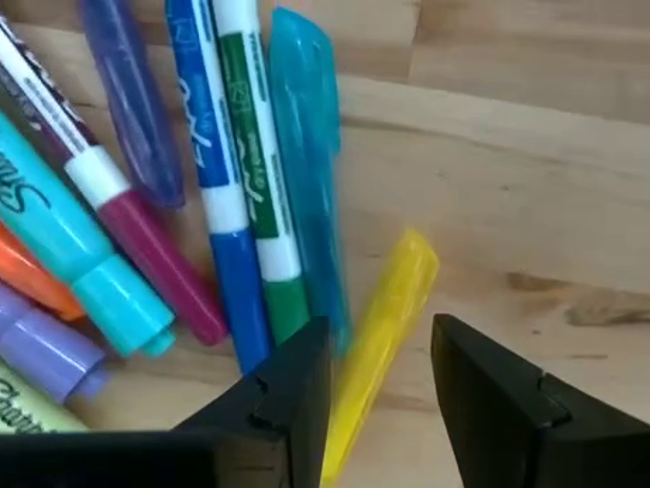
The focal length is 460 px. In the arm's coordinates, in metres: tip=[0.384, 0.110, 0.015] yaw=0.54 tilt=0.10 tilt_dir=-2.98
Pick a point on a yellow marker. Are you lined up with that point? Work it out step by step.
Yellow marker: pixel (387, 288)
Where the gripper would land: (386, 304)
Gap right in the picture ≈ 0.000 m
Gap up in the picture ≈ 0.004 m
Picture right, in the arm's axes = (cos(yaw), sin(yaw)) = (cos(0.54), sin(0.54)) = (0.858, 0.514)
Picture up, in the arm's axes = (-sin(yaw), cos(yaw)) = (-0.514, 0.858)
Move = gap right · picture right + gap up · picture up = 0.000 · (0.858, 0.514) + 0.004 · (-0.514, 0.858) = (-0.002, 0.003) m
New position = tip + move = (0.384, 0.110) + (-0.002, 0.003) = (0.382, 0.113) m
Distance to move = √((-0.002)² + 0.003²) = 0.004 m
Lined up (within 0.02 m)? 0.004 < 0.02, so yes
